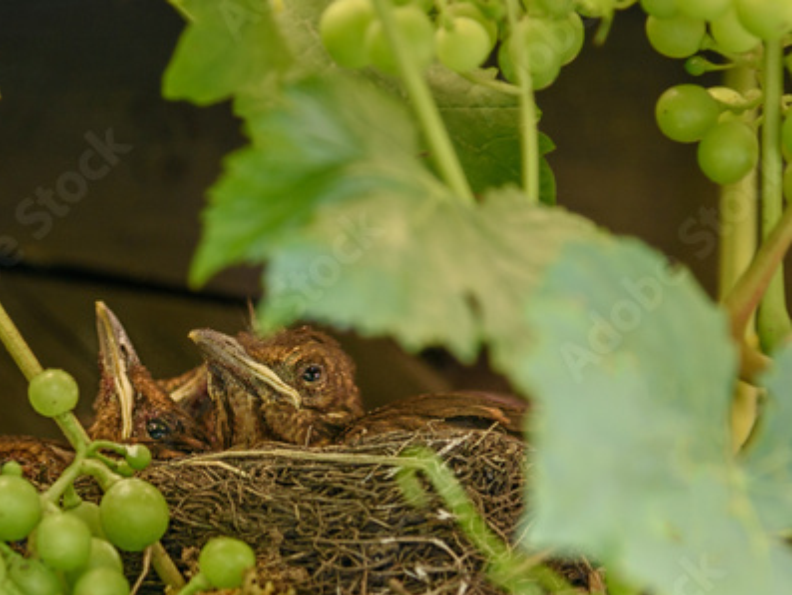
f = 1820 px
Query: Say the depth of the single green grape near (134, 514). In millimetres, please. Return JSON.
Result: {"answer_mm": 388}
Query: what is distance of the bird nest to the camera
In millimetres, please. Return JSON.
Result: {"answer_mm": 497}
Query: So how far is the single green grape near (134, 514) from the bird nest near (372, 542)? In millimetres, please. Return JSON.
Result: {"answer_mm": 123}
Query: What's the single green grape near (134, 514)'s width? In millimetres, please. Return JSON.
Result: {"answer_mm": 16}
